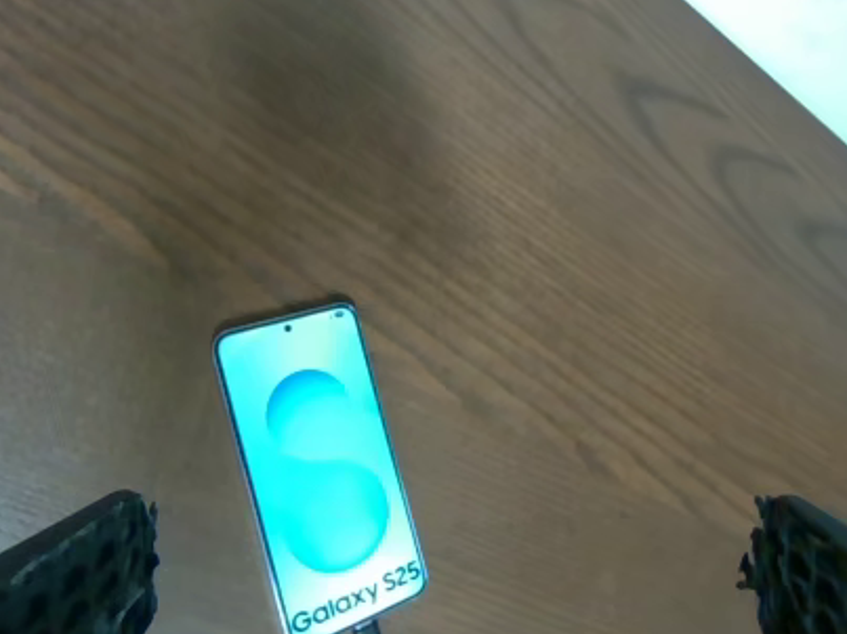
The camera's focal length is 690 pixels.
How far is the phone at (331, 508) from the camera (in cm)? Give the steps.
Actual span ≈ 14.5 cm
Endpoints: (283, 316), (360, 622)
Span in pixels = sqrt((360 - 283)^2 + (622 - 316)^2) = 316 px
Depth = focal length * actual span / span in pixels = 690 * 14.5 / 316 = 31.7 cm
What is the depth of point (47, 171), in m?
0.285
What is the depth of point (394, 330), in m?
0.352
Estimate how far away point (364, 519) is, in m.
0.320
